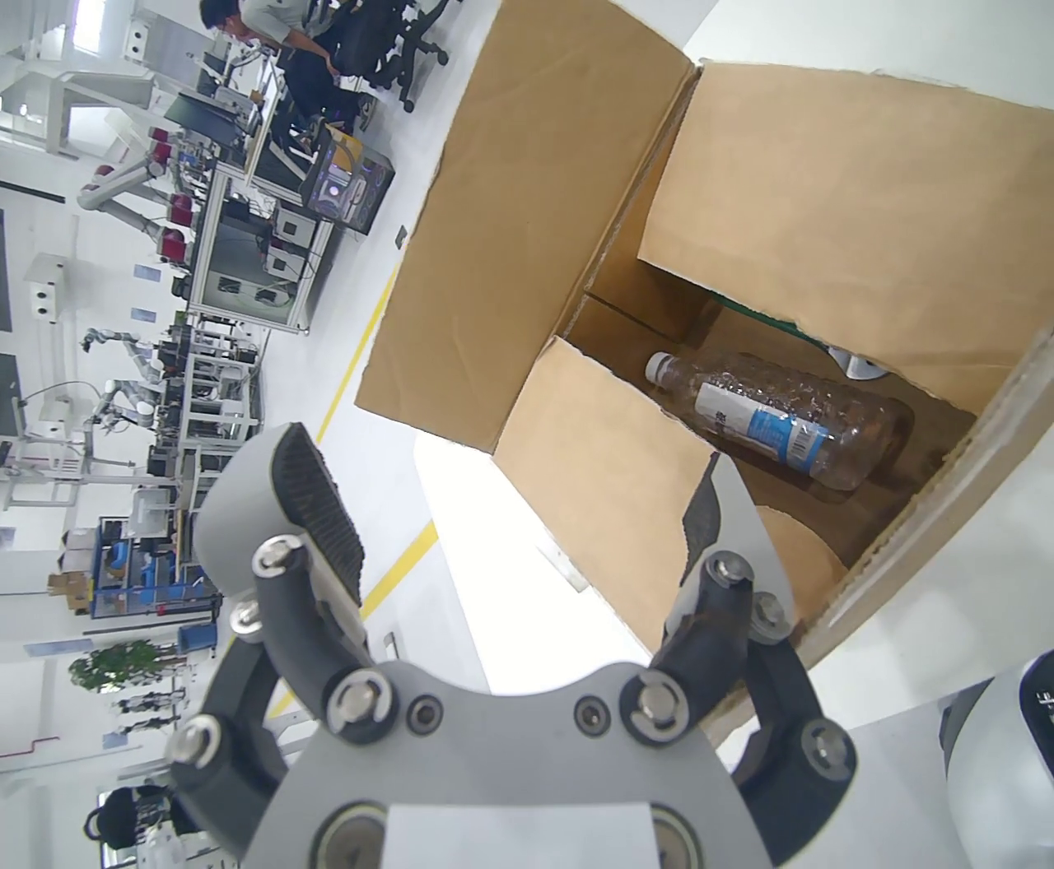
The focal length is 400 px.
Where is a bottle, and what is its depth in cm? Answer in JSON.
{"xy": [828, 429], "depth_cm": 25.0}
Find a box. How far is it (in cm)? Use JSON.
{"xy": [524, 245], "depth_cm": 28.2}
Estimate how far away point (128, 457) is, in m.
4.580
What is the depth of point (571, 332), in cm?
31.5
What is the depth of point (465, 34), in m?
1.982
